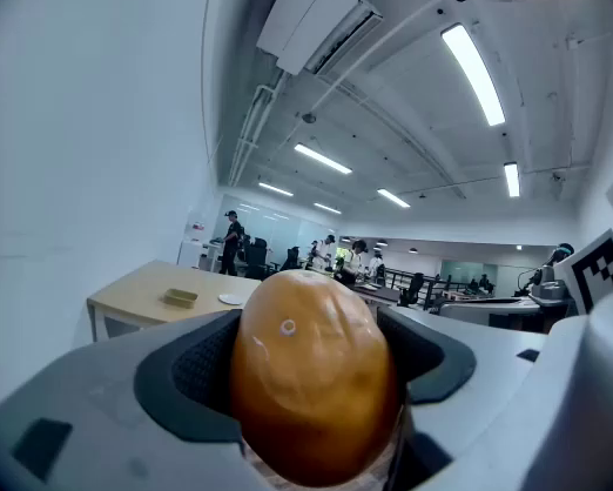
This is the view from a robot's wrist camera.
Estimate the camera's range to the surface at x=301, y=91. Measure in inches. In camera coordinates, the surface at x=301, y=91 has a depth of 84.0 inches.
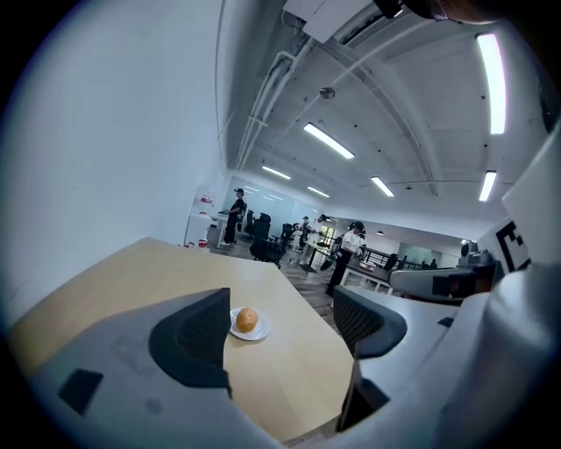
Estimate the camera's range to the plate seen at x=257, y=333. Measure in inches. In camera coordinates, the plate seen at x=257, y=333 has a depth of 13.2 inches.
